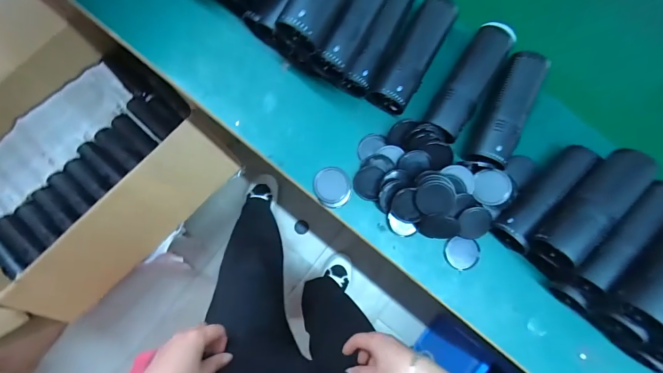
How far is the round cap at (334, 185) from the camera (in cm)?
48.3
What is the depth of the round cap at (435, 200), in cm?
45.7
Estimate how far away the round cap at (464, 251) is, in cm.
48.4
